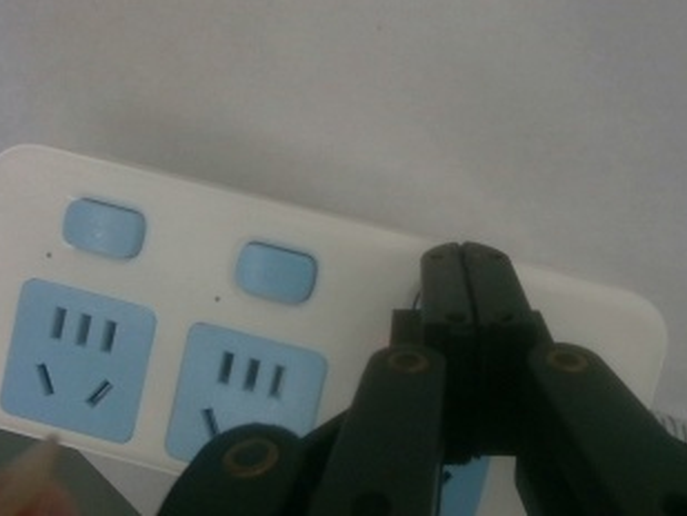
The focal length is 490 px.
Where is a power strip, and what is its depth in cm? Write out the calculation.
Location: (181, 301)
Endpoints: (149, 465), (217, 188)
Size in the image = √((217 - 149)² + (465 - 188)²) = 285 px
True size ≈ 6.8 cm
Distance = focal length × true size / size in the image = 490 × 6.8 / 285 = 11.7 cm
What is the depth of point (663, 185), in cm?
13.6
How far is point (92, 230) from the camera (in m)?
0.113
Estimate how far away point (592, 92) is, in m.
0.136
